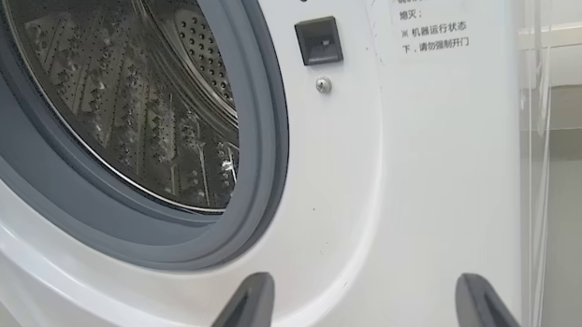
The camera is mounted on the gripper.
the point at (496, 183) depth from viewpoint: 8.1 in
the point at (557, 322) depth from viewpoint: 21.6 in
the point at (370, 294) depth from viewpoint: 11.0 in
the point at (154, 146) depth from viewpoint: 25.8 in
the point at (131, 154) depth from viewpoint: 24.6 in
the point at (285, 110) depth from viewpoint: 10.7 in
